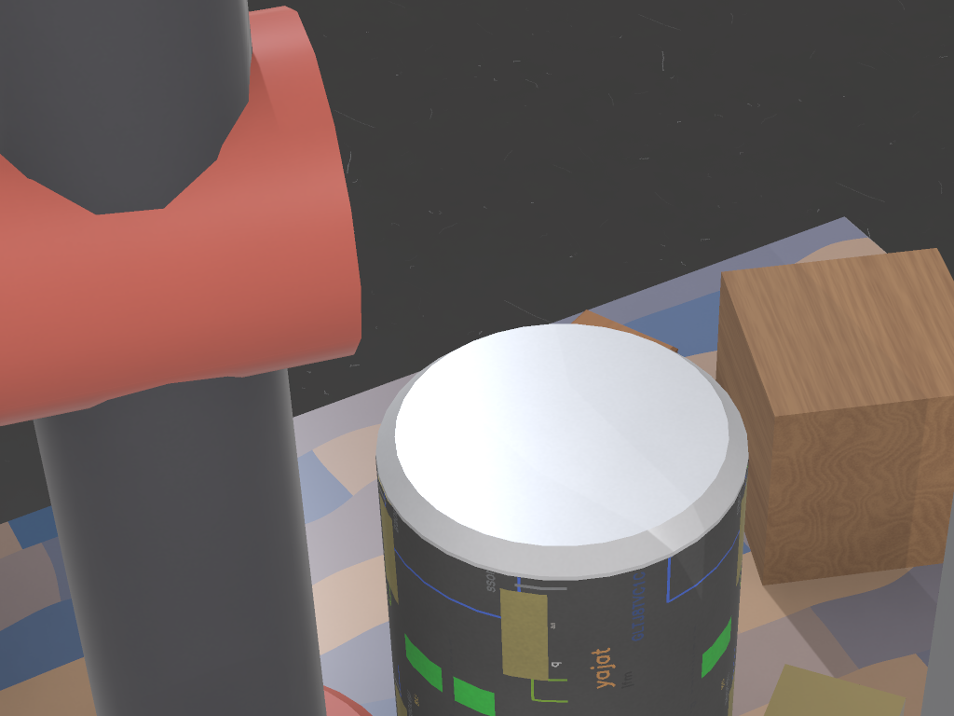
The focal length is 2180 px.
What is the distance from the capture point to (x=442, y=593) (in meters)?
0.421

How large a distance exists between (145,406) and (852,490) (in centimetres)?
22.8

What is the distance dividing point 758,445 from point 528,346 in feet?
0.341

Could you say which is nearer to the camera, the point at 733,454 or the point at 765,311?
the point at 733,454

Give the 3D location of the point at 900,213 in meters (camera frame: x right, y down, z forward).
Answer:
(0.405, -0.138, 2.085)

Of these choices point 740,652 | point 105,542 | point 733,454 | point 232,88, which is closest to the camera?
point 232,88

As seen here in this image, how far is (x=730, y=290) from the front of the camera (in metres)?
0.549

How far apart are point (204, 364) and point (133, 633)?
2.71 inches

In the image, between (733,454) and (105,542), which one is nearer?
(105,542)

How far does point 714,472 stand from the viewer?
420 millimetres

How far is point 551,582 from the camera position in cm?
40.6

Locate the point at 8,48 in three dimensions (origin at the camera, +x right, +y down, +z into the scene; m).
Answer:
(-0.067, -0.045, 0.313)

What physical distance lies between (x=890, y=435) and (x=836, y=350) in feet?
0.082

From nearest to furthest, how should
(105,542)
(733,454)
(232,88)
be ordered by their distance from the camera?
(232,88), (105,542), (733,454)

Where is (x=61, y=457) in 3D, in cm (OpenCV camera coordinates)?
(-7.1, 1.7, 37.3)

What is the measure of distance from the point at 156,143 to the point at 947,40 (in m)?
2.092

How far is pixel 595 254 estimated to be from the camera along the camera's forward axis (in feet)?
6.728

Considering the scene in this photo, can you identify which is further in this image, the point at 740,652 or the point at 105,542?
the point at 740,652

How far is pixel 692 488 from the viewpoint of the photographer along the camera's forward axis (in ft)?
1.367

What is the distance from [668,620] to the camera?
0.421m

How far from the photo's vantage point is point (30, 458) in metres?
1.856

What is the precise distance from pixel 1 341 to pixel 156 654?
0.280ft

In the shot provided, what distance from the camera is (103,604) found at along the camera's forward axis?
15.46 inches
